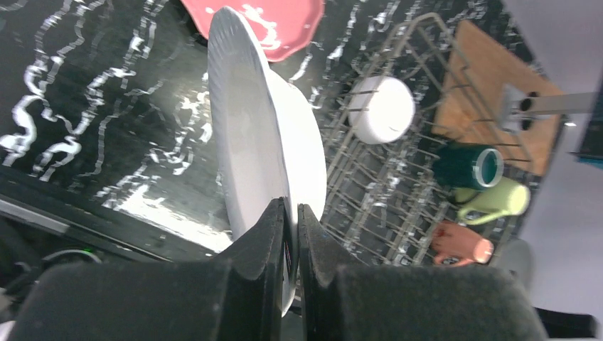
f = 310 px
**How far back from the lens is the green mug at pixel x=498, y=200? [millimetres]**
570 millimetres

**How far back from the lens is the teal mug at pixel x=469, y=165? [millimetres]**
530 millimetres

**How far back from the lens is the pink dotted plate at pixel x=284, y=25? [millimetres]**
416 millimetres

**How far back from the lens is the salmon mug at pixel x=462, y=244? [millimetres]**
572 millimetres

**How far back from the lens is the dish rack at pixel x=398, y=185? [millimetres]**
570 millimetres

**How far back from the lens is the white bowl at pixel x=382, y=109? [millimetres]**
445 millimetres

